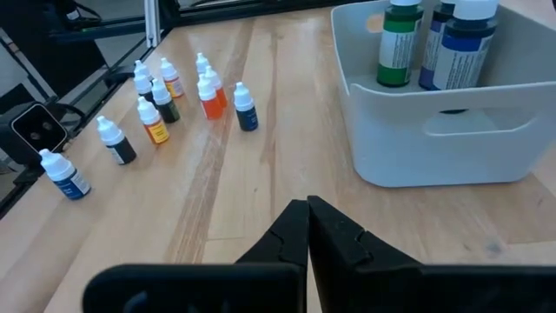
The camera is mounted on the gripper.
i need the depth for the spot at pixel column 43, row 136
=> 279 mm
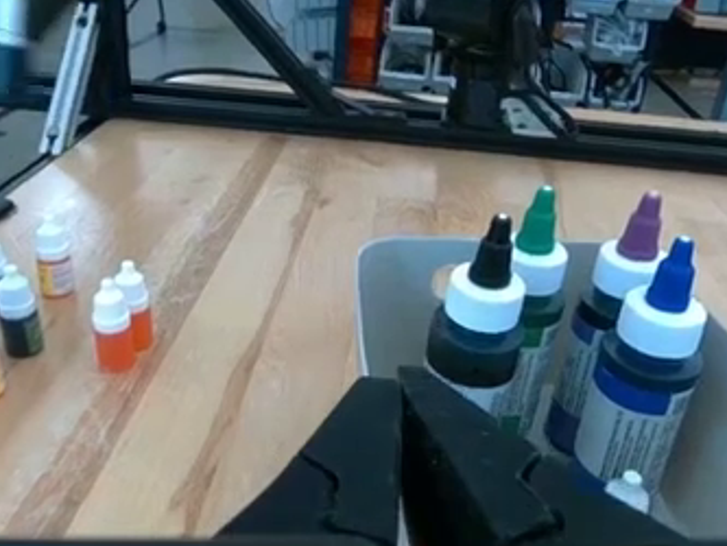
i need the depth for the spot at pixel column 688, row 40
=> 2279 mm
